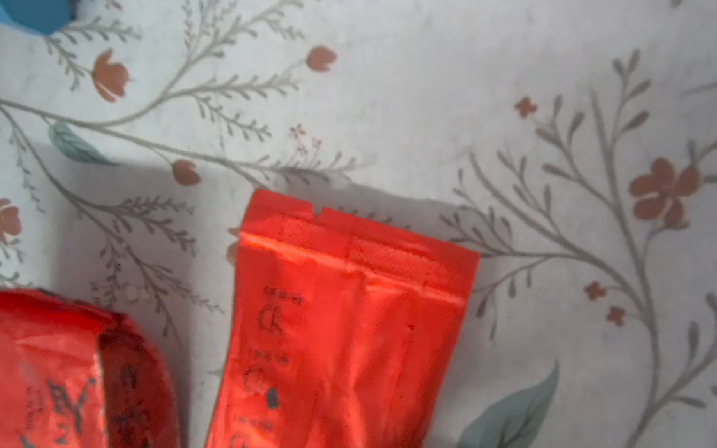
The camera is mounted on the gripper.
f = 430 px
1. is pixel (167, 408) more distant from the lens than pixel (5, 60)
Nope.
2. the camera and pixel (484, 238) more than 0.05 m apart?
Yep.
3. Between pixel (519, 117) and pixel (71, 241), how much farther out is the latter? Measure in m.
0.037 m.
